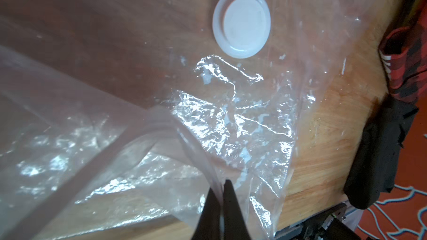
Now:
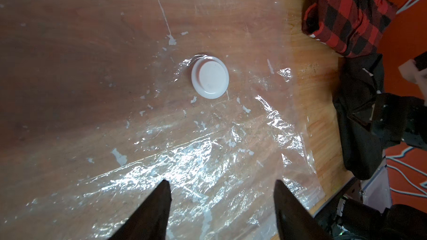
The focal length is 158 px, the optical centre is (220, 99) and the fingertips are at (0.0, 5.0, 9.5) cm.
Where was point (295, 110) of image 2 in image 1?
[337, 120]
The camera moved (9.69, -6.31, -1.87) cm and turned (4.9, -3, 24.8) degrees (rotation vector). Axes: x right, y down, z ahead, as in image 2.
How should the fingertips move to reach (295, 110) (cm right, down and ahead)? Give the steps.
Same point in image 1: (337, 120)
Lens distortion: small
Without the rotation = (337, 120) rotated by (-4.9, 3, -24.8) degrees = (351, 79)
Parallax in x = 351 - 295 = 56 px
Pixels from centre = 351 - 220 = 131 px
Depth = (focal length × move right - pixels from centre × move ahead) / parallax = (158 × 9.69 - 131 × (-1.87)) / 56 = (1531.02 - (-244.97)) / 56 = 1775.99 / 56 = 31.7 cm
Right of the camera = (x - centre x) × depth / focal length = (295 - 220) × 31.7 / 158 = 15.0 cm
Down from the camera = (y - centre y) × depth / focal length = (110 - 99) × 31.7 / 158 = 2.2 cm
Offset = (right, down, depth) - fingertips = (15.0, 2.2, 31.7) - (0.0, 5.0, 9.5) = (15.0, -2.8, 22.2) cm
Between the fingers? no
